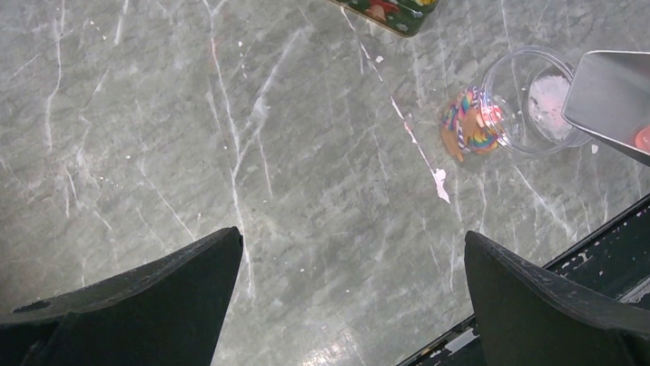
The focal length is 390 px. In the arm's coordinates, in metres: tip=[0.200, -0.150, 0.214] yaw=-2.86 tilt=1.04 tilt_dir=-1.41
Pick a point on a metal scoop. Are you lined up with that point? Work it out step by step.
Metal scoop: pixel (638, 93)
Spot straight below the gripper: (313, 243)
Gap right in the picture ≈ 0.204 m
Gap up in the picture ≈ 0.102 m
Picture right, in the arm's axes = (cos(yaw), sin(yaw)) = (cos(-2.86), sin(-2.86)) = (-0.961, -0.278)
Picture up, in the arm's axes = (-sin(yaw), cos(yaw)) = (0.278, -0.961)
Move = gap right × picture right + gap up × picture up = 0.204 × (-0.961, -0.278) + 0.102 × (0.278, -0.961) = (-0.168, -0.155) m
Target = tip + move = (0.200, -0.150) + (-0.168, -0.155) = (0.032, -0.305) m
Length of the move = √((-0.168)² + (-0.155)²) = 0.229 m
Lined up (within 0.02 m)? 0.229 ≥ 0.02, so no
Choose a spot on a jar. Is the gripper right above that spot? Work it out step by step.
Jar: pixel (505, 113)
Spot straight below the gripper: (313, 243)
Gap right in the picture ≈ 0.187 m
Gap up in the picture ≈ 0.132 m
Picture right, in the arm's axes = (cos(yaw), sin(yaw)) = (cos(-2.86), sin(-2.86)) = (-0.961, -0.278)
Picture up, in the arm's axes = (-sin(yaw), cos(yaw)) = (0.278, -0.961)
Move = gap right × picture right + gap up × picture up = 0.187 × (-0.961, -0.278) + 0.132 × (0.278, -0.961) = (-0.143, -0.179) m
Target = tip + move = (0.200, -0.150) + (-0.143, -0.179) = (0.057, -0.329) m
Length of the move = √((-0.143)² + (-0.179)²) = 0.229 m
Lined up (within 0.02 m)? 0.229 ≥ 0.02, so no
